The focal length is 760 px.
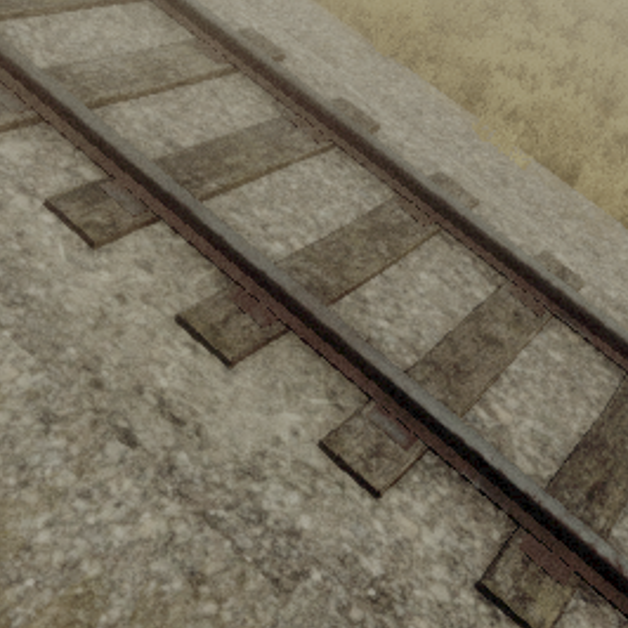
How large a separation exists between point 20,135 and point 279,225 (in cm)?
152

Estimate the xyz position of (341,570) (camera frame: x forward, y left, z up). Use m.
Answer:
(3.44, -0.15, -1.13)

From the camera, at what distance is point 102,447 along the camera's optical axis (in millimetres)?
3702

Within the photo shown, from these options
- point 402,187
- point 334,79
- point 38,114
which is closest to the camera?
point 38,114

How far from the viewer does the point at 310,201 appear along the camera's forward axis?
503 cm

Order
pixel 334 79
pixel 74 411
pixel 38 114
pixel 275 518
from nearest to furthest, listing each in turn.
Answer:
pixel 275 518, pixel 74 411, pixel 38 114, pixel 334 79

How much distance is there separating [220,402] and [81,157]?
6.05 ft

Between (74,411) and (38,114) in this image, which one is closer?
(74,411)

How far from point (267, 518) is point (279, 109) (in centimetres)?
320

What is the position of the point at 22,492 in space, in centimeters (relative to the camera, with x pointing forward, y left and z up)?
(349, 115, -73)

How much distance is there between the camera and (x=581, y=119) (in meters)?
7.51

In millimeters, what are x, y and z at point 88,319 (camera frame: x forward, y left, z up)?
(4010, 1044, -17)

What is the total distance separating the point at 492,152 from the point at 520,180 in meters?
0.39

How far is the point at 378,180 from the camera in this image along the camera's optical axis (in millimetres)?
5397

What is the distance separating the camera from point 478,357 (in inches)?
172

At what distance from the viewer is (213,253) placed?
4.36 metres

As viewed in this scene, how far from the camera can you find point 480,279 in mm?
4955

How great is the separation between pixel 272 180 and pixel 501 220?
5.63ft

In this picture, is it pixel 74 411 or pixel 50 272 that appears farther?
pixel 50 272

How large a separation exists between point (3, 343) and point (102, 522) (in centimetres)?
105

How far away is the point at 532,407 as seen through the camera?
4.29 meters

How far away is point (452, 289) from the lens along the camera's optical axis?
4811 millimetres

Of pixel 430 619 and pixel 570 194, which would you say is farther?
pixel 570 194
